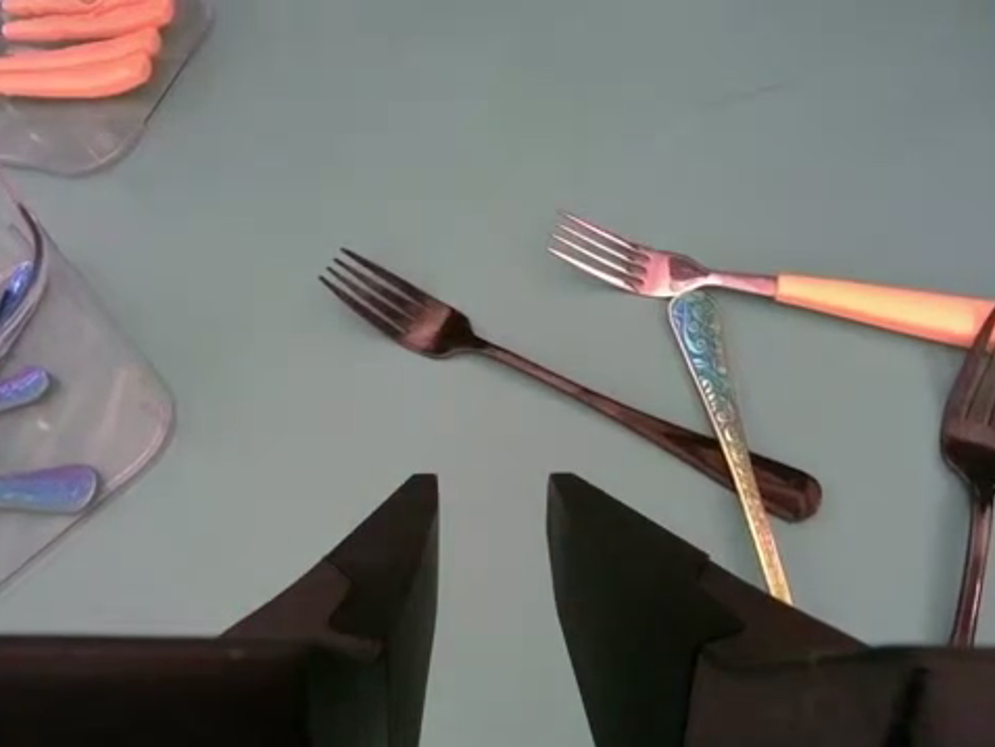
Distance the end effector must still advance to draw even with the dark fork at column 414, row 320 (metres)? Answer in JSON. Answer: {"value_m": 0.182}
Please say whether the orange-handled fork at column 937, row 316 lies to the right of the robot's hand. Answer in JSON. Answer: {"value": true}
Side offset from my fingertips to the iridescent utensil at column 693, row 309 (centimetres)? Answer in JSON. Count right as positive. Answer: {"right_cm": 9.7}
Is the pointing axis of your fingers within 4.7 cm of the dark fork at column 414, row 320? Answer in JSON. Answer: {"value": true}
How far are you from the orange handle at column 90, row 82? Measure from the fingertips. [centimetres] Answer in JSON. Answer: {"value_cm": 38.3}
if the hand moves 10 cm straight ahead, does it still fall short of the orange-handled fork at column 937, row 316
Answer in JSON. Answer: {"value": true}
